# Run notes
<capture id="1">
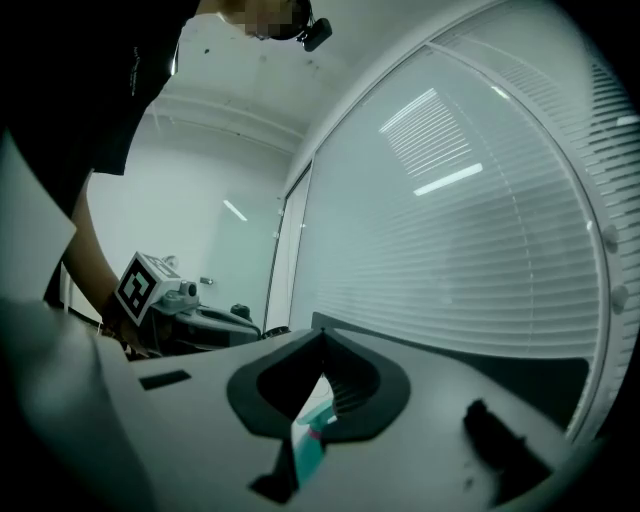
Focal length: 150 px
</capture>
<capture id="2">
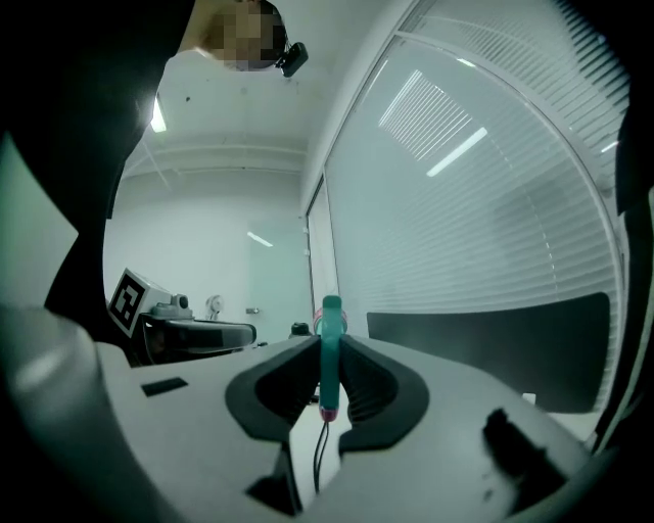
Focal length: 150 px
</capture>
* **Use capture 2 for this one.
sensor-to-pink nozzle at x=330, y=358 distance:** 0.10 m
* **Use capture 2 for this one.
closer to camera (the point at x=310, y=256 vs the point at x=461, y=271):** The point at x=461, y=271
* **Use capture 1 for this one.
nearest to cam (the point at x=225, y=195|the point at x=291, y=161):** The point at x=225, y=195
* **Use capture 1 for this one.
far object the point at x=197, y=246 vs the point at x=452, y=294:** The point at x=197, y=246
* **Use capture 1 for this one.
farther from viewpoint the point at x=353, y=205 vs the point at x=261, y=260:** The point at x=261, y=260
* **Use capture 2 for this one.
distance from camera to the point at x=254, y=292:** 1.82 m
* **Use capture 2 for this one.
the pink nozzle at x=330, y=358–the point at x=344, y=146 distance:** 1.28 m
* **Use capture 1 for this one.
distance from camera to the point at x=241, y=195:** 1.79 m
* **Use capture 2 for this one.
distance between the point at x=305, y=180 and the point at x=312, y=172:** 0.39 m
